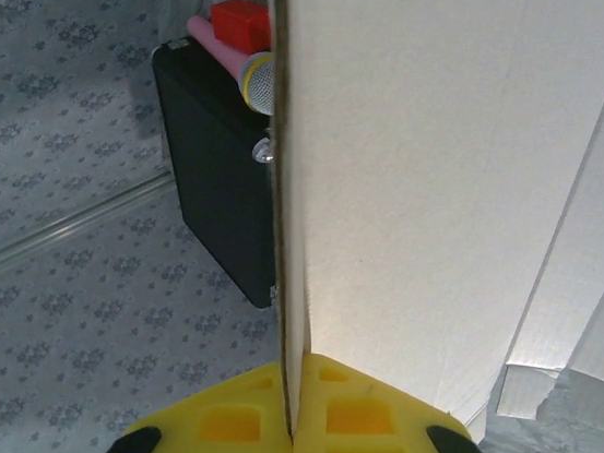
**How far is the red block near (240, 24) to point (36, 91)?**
34.1 cm.

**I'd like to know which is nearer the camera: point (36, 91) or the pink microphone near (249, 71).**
The pink microphone near (249, 71).

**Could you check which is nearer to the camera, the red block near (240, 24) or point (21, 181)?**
The red block near (240, 24).

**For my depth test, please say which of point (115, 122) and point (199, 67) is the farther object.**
Point (115, 122).

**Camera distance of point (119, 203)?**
82.1 cm.

